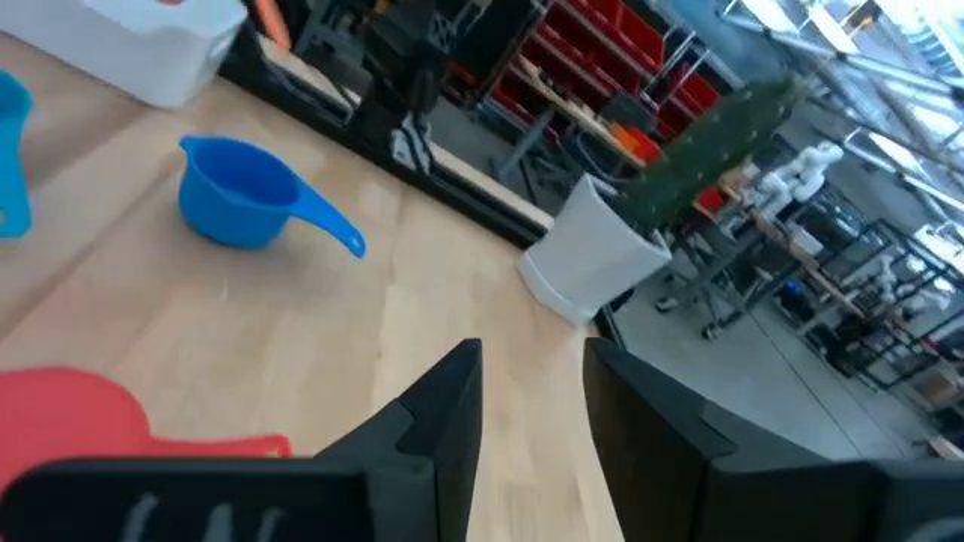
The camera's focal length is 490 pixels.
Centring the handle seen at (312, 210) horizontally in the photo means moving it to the right.
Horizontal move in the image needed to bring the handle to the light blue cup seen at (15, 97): left.
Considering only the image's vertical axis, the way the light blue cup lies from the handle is up.
